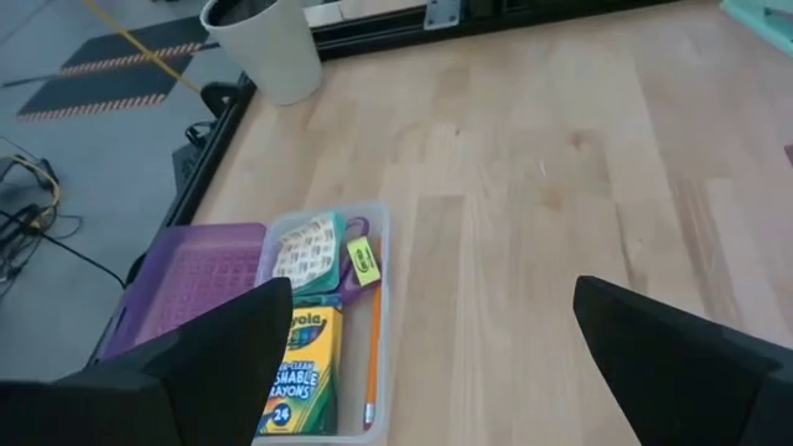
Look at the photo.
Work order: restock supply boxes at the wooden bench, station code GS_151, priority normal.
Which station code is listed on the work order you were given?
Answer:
GS_151
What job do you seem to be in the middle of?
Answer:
It looks like I am packing or unpacking a box of school supplies.
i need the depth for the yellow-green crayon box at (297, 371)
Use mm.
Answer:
319 millimeters
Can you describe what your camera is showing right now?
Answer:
I see a wooden tabletop with an open plastic box of school supplies on the left, a white cup near the far edge, and my two dark gripper fingers in the foreground.
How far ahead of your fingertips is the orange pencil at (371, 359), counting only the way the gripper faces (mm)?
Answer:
190 millimeters
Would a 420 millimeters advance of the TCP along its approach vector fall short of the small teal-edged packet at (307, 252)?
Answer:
No
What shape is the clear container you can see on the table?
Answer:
It is rectangular with rounded corners.
